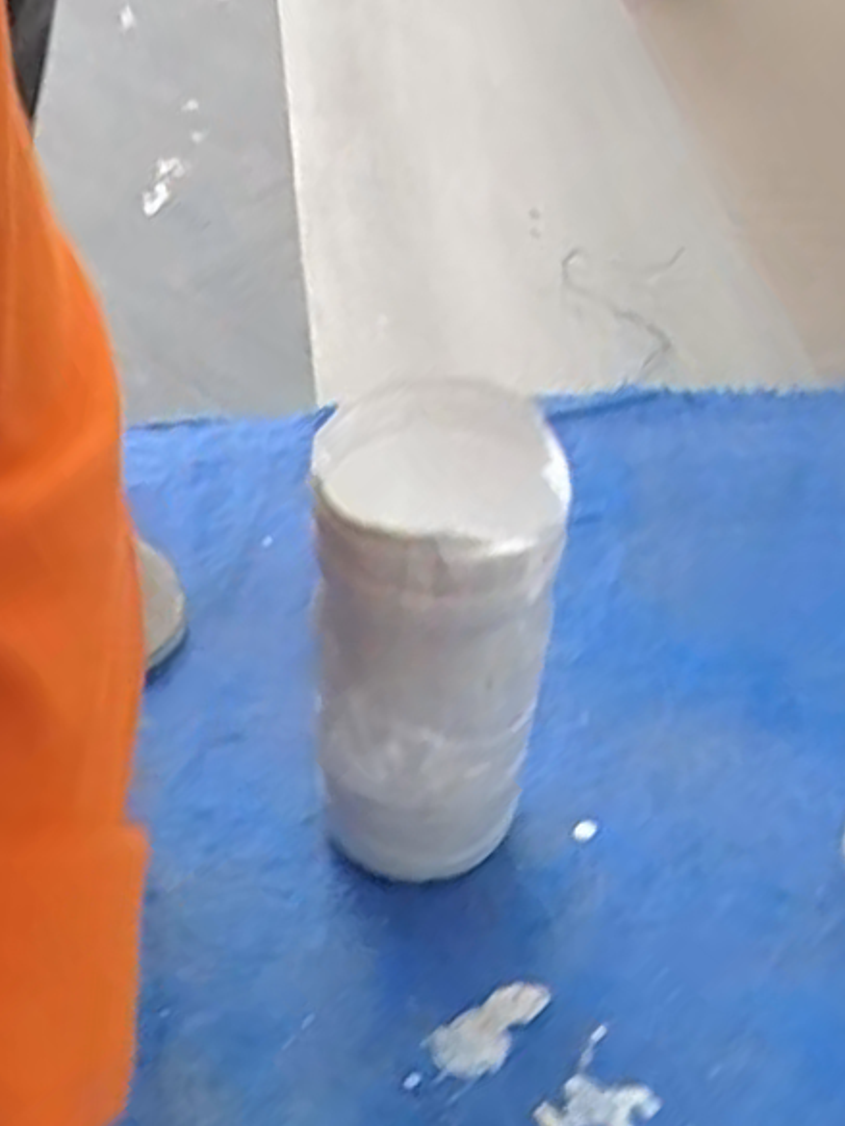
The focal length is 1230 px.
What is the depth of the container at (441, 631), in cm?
45.7
